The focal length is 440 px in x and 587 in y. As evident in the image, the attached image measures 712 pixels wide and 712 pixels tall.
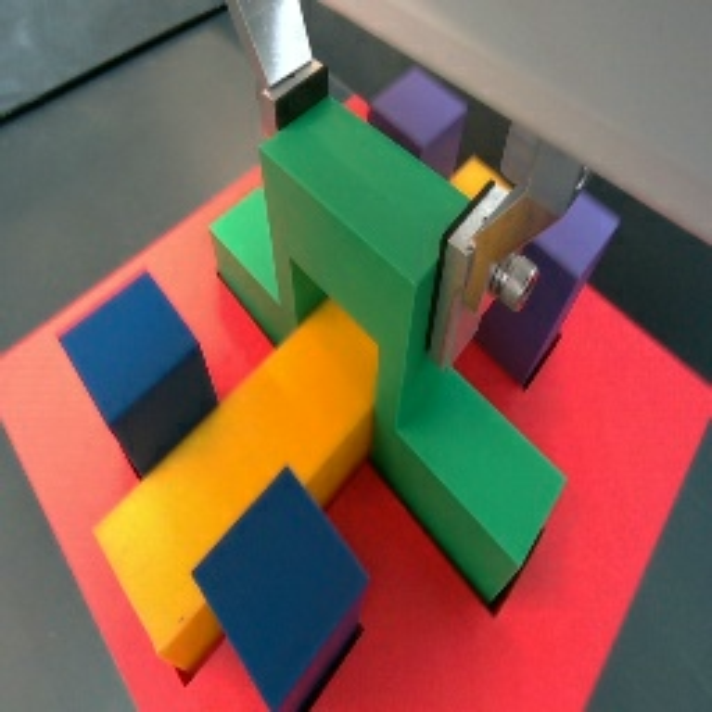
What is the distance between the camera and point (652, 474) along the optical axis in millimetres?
176

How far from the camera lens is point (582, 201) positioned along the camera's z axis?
6.38 inches

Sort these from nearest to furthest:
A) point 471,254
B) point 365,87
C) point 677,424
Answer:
point 471,254, point 677,424, point 365,87

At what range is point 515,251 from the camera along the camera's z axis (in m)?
0.11

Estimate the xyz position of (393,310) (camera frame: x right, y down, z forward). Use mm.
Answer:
(13, -9, 120)

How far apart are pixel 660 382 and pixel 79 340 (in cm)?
23.1

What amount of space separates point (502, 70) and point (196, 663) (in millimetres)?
156

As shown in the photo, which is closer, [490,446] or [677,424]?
[490,446]

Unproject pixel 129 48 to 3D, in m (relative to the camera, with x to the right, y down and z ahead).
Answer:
(-0.189, -0.199, 0.371)

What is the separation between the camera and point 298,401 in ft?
0.50

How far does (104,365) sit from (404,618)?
0.11 m

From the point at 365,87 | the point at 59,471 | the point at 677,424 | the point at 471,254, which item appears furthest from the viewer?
the point at 365,87

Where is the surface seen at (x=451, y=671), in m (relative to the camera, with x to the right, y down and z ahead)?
(0.034, 0.079, 0.143)

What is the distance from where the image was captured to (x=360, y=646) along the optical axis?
0.475 ft

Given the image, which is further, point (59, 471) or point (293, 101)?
point (59, 471)

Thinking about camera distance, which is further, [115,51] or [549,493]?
[115,51]

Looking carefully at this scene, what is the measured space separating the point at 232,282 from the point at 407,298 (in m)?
0.11

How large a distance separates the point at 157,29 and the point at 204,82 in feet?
0.21

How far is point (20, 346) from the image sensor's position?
0.19m

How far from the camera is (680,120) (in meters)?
0.06

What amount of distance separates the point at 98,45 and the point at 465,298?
15.29 inches

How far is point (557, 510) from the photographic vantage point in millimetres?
168

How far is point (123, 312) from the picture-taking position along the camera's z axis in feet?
0.43
